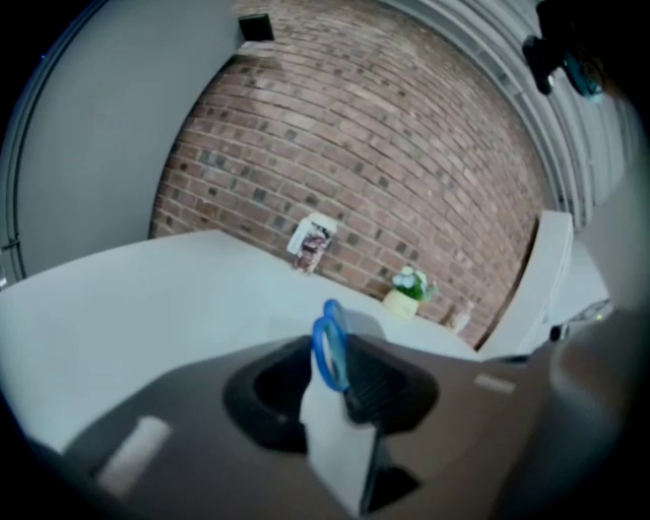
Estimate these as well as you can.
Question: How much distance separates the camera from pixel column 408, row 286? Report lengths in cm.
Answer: 46.2 cm

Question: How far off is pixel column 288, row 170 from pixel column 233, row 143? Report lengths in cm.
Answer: 23.1 cm

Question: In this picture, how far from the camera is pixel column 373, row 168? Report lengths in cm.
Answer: 46.3 cm

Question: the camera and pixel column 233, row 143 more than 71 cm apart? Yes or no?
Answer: No

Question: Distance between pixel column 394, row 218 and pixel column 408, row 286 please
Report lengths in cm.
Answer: 24.5 cm

